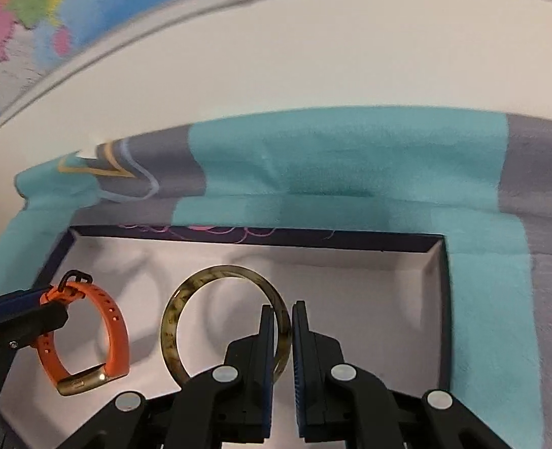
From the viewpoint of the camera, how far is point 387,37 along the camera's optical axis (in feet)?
0.548

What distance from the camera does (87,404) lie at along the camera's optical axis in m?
0.153

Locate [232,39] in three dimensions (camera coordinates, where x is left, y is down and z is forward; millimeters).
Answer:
(32, -136, 198)

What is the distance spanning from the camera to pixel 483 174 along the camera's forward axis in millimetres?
190

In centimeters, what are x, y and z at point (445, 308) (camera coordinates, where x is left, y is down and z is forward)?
(-7.5, 3.7, 11.9)

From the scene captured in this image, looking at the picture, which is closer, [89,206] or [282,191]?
[282,191]

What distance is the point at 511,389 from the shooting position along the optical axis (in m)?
0.101

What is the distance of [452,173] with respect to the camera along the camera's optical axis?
0.199 metres

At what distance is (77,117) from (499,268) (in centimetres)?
42.2

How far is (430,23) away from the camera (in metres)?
0.149

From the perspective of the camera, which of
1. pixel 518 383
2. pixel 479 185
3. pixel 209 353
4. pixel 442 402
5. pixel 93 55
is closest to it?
pixel 442 402

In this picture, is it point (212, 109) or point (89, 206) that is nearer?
point (212, 109)

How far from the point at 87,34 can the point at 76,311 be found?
248mm

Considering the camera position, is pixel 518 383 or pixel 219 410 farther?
pixel 518 383

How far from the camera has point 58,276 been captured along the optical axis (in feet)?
0.748

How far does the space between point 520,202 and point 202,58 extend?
271 millimetres

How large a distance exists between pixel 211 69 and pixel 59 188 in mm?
314

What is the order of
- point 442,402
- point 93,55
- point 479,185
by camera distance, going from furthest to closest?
point 93,55, point 479,185, point 442,402

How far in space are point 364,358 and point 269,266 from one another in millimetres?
79

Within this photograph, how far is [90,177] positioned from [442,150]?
0.383m

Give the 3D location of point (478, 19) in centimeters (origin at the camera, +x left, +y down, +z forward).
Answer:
(-12.6, -13.1, 13.3)

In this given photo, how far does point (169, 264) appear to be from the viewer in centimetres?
21.2

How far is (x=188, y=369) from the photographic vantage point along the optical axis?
6.19 inches
